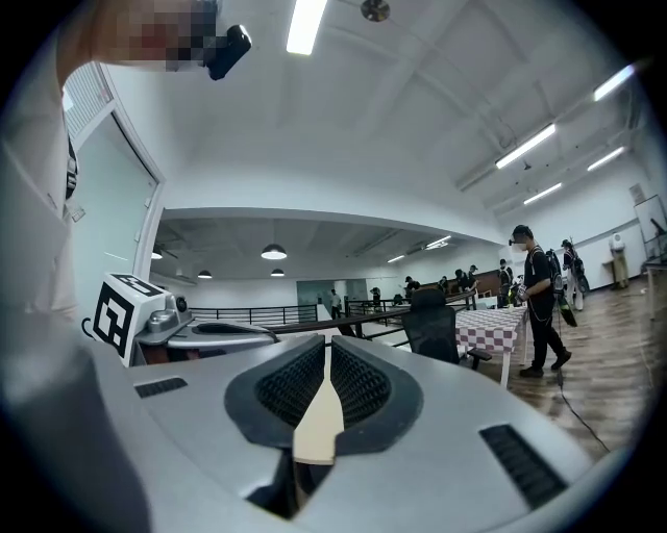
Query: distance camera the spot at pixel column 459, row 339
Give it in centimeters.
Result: It's 126.5 cm away.
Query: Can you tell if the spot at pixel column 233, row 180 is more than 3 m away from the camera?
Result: no
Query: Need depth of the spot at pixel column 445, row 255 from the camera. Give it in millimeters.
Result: Close to 5383 mm.
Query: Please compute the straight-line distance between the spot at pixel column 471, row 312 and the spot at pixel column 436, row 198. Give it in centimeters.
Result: Around 212.5 cm, point to point.
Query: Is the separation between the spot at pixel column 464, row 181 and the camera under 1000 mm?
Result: no
